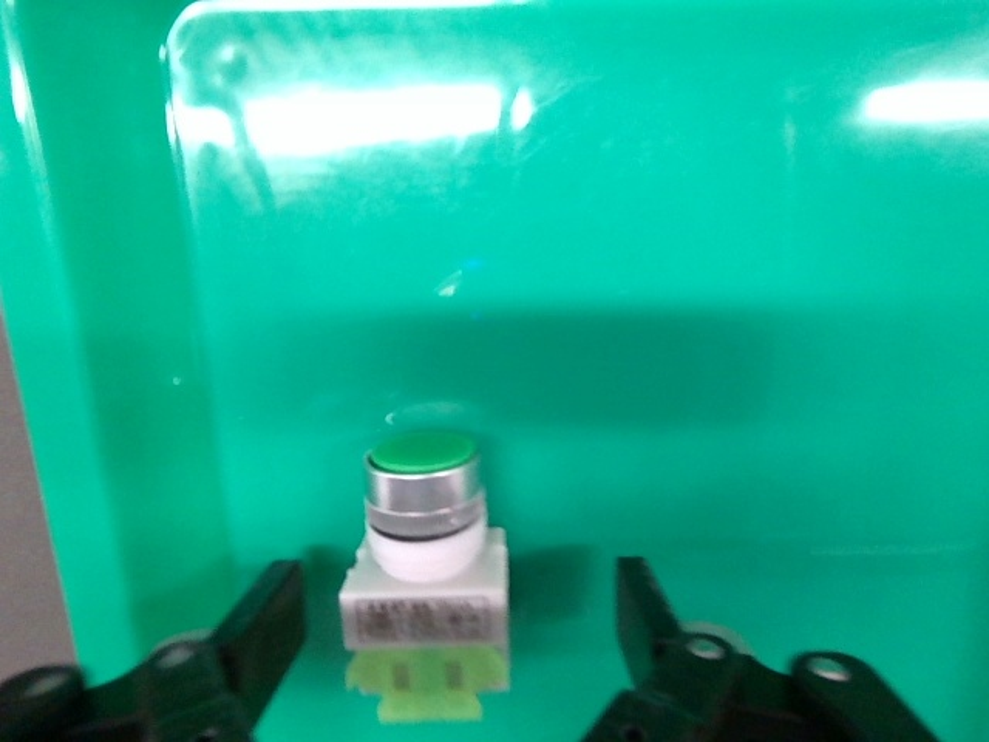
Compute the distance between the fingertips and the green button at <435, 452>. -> 0.052 m.
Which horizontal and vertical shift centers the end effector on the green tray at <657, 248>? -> 0.048 m right; 0.094 m up.
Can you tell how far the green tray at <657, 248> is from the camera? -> 0.140 m.
